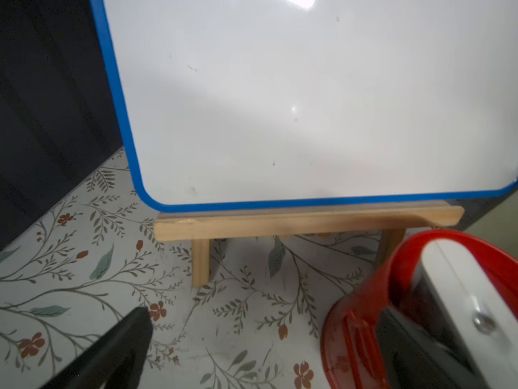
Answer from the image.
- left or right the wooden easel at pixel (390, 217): right
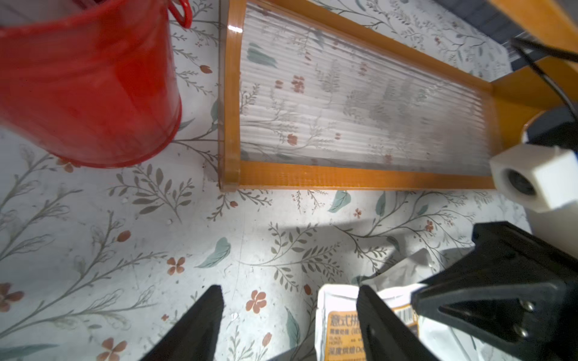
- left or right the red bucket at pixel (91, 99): left
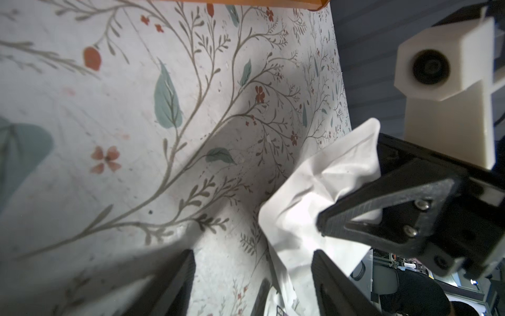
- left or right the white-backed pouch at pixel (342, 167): right
